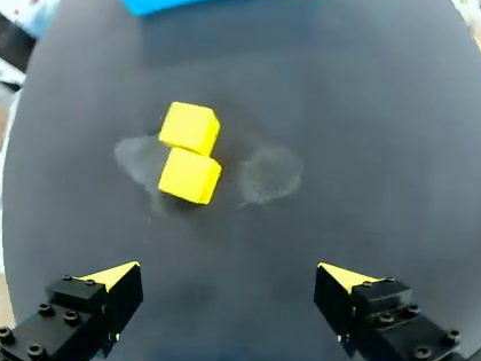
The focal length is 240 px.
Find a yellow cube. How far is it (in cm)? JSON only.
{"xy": [189, 177], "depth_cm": 15.6}
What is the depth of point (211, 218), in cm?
17.9
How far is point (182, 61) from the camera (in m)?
0.206
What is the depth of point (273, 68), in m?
0.191
